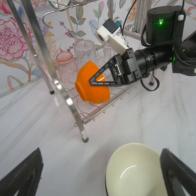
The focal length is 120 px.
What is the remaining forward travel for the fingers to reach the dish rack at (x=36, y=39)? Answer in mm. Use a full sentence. The along-axis distance from the fingertips to the dish rack at (x=36, y=39) works out to 147 mm.
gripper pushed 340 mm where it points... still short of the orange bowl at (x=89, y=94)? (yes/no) No
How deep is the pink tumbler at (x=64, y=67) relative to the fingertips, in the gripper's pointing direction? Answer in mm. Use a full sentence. Projected onto the approach axis, the distance from the fingertips to the pink tumbler at (x=64, y=67) comes to 303 mm.
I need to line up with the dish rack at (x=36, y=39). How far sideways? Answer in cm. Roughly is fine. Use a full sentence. Measured left/right from the fingertips, the dish rack at (x=36, y=39) sits 10 cm to the left.
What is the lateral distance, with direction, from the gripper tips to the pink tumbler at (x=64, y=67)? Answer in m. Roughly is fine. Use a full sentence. To be in line with the pink tumbler at (x=64, y=67), the fingertips should slide 0.11 m to the left.
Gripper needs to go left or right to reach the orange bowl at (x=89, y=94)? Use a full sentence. The orange bowl at (x=89, y=94) is positioned to the gripper's left.
